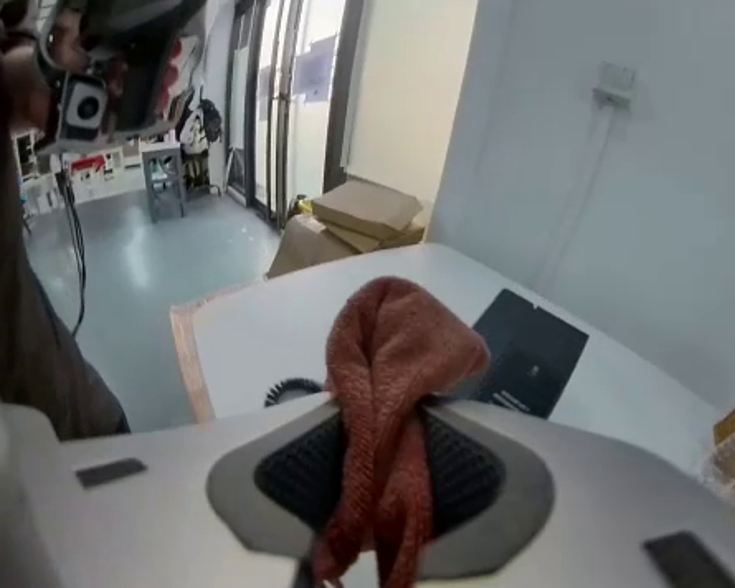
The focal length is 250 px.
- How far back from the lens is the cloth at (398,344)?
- 105mm
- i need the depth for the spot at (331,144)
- 1271mm
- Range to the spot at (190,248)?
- 1748mm
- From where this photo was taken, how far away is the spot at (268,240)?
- 2012mm
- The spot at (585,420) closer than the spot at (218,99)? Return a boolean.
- true
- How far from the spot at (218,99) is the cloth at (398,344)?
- 3524mm
